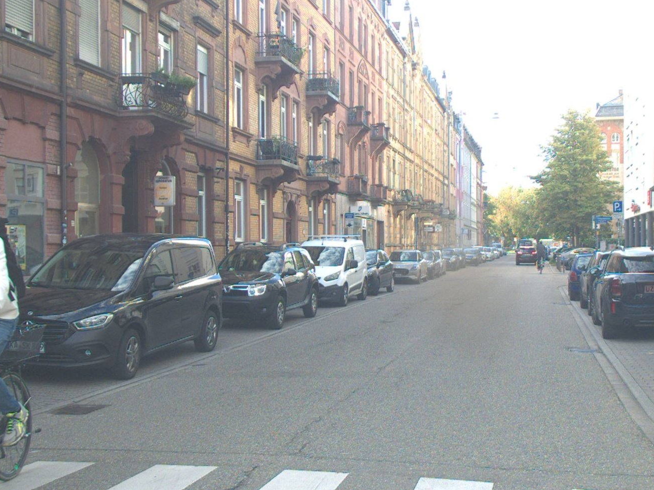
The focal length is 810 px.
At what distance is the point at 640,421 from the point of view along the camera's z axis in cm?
733

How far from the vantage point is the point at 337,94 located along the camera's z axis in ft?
123

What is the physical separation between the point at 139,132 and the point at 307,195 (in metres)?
16.5

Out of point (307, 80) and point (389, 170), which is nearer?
point (307, 80)

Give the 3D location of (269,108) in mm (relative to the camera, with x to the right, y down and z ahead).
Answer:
(-2187, -4978, 31061)

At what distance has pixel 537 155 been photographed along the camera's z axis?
6840cm

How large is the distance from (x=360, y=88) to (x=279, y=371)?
124 feet

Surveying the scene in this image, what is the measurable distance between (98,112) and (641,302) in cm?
1232

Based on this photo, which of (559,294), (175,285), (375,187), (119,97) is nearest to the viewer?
(175,285)

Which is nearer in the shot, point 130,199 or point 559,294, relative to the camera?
point 130,199

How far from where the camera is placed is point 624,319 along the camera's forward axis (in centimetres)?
1386

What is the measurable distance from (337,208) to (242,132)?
1358 cm

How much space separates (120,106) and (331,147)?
20919 millimetres

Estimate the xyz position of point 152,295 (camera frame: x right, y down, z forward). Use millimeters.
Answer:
(-2350, 655, 11019)

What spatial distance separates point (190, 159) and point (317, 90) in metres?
13.2

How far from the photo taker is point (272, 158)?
31.1 m

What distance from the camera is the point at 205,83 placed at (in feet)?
84.2

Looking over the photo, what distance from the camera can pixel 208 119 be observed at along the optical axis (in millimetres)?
25110

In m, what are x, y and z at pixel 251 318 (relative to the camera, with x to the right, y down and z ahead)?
(-1.50, 1.40, 16.27)

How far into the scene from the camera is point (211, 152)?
25355 mm

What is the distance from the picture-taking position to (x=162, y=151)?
69.8 ft

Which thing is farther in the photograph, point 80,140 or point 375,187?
point 375,187

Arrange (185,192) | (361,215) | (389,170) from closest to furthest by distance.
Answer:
1. (185,192)
2. (361,215)
3. (389,170)
